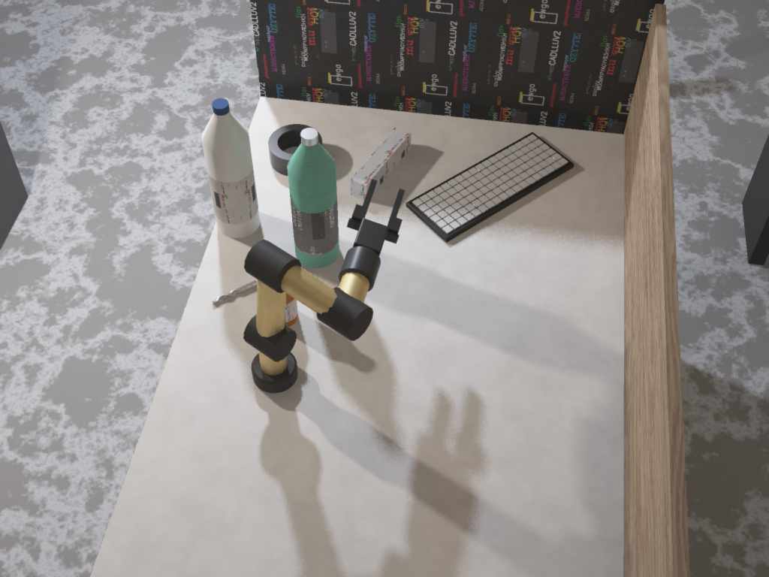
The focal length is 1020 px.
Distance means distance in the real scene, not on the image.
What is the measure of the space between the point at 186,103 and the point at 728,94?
6.015ft

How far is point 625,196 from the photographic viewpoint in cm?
210.1

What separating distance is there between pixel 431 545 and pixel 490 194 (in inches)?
30.99

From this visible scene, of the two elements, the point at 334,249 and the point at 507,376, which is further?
the point at 334,249

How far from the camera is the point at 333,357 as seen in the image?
1858 mm

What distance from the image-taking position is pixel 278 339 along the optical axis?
170.2 centimetres

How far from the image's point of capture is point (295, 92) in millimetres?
2349

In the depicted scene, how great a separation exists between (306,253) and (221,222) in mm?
196

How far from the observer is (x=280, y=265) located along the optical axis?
1.593 metres

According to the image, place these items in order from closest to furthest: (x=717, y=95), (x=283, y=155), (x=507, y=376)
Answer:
(x=507, y=376)
(x=283, y=155)
(x=717, y=95)

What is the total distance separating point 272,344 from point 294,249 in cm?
36.7

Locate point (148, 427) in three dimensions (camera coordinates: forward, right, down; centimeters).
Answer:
(176.0, -41.0, 24.2)

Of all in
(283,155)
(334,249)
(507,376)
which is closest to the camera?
(507,376)

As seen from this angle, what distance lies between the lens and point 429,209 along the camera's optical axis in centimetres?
207.7

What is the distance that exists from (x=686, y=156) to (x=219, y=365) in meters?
1.975

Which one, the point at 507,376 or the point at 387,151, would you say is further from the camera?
the point at 387,151

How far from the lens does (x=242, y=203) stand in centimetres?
198.0

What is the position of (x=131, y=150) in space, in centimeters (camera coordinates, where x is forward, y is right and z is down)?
(325.8, -81.4, -44.2)

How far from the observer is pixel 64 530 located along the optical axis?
2411 mm

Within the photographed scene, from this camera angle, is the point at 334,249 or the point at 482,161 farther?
the point at 482,161

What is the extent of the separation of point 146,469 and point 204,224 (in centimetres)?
143.9

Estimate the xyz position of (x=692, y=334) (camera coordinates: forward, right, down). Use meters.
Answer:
(2.793, 0.848, 0.127)

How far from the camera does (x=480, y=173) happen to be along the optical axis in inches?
84.42
